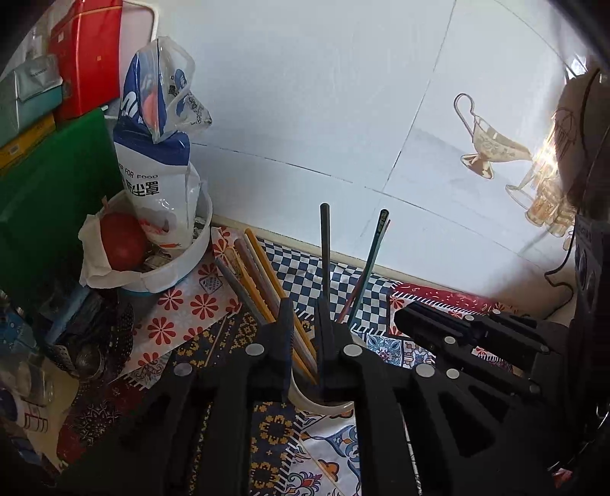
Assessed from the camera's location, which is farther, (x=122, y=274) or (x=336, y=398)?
(x=122, y=274)

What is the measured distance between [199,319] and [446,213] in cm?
37.4

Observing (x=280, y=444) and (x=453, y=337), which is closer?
(x=453, y=337)

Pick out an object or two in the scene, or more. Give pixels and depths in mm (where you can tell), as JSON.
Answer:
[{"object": "white cup", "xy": [324, 405]}, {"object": "green box", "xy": [46, 191]}, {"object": "white bowl", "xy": [179, 267], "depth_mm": 253}, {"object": "red fruit", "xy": [122, 240], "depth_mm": 218}, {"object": "blue-white bag", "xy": [156, 160], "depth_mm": 170}, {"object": "red tin", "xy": [92, 53]}]

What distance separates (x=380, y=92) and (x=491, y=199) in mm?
200

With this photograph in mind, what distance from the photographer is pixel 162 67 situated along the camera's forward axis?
0.482ft

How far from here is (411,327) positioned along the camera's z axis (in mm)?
136

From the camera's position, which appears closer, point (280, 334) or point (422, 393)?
point (422, 393)

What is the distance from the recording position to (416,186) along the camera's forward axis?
26.2cm

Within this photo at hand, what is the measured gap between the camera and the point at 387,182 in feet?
0.890

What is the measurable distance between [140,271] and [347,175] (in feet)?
0.954

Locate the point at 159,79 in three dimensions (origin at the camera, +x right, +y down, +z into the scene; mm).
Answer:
(-120, -137, 128)

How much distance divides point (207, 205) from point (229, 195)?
0.152 feet

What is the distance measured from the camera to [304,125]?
0.245 m

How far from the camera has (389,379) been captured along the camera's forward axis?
0.208 ft

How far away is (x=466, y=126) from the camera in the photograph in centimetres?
18.9

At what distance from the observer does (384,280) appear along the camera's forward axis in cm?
37.7

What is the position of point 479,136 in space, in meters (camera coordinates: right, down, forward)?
(0.197, -0.123, 0.190)
